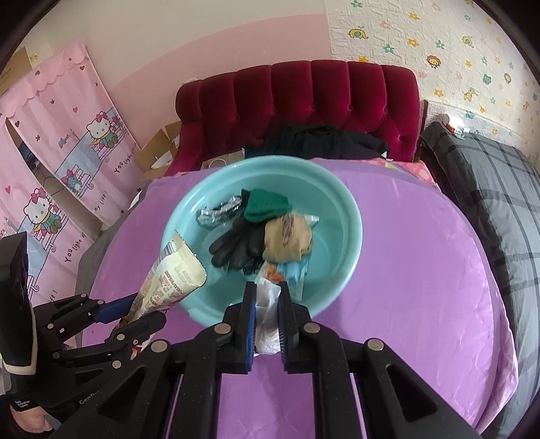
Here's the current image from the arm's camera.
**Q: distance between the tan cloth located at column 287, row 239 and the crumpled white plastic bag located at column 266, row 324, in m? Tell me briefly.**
Estimated: 0.146 metres.

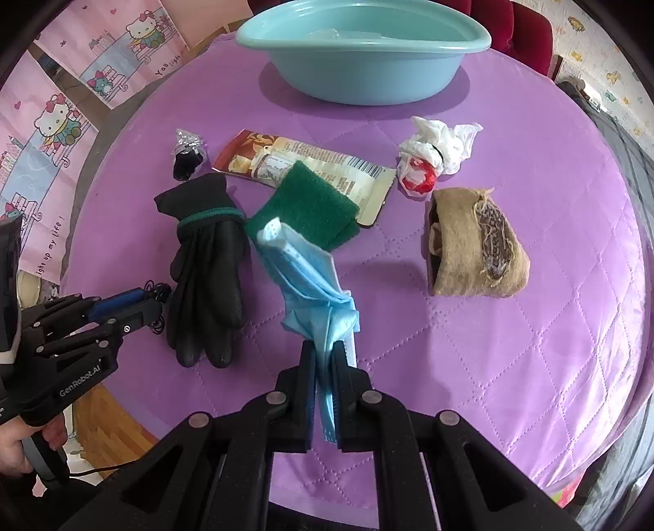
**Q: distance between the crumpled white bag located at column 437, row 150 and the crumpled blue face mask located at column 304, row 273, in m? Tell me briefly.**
Estimated: 0.129 metres.

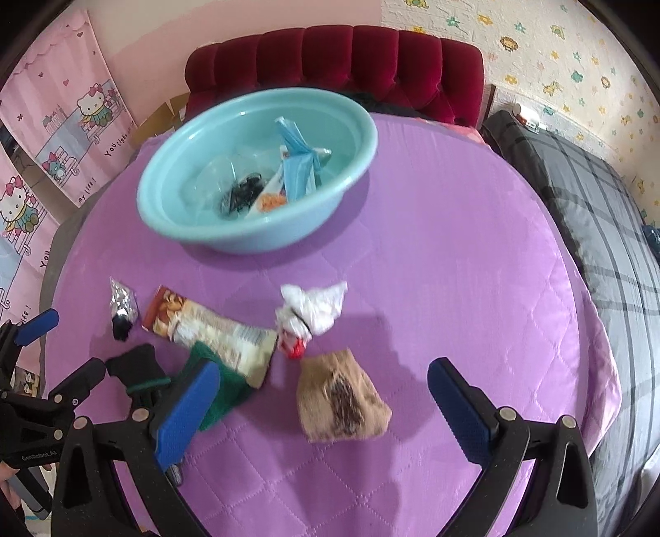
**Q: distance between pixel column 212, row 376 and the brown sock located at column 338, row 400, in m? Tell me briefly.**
Estimated: 0.096 metres.

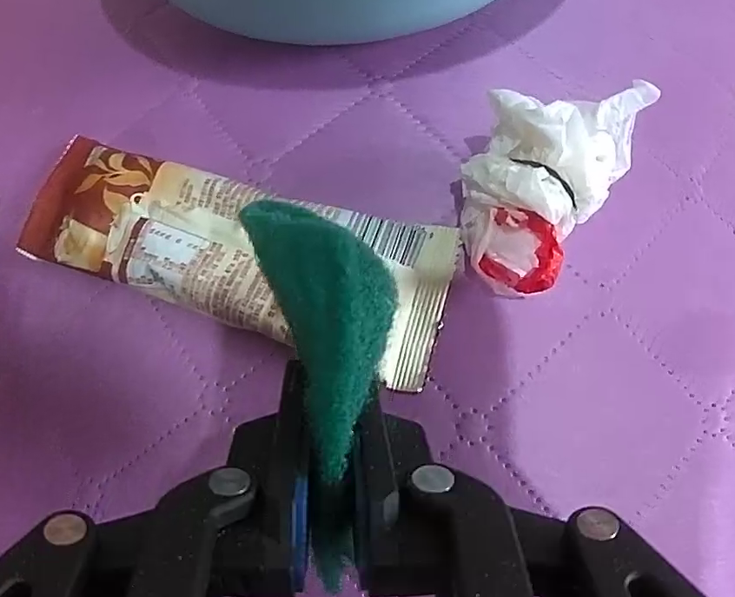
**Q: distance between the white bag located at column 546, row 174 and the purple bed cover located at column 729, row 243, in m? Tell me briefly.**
Estimated: 0.089 metres.

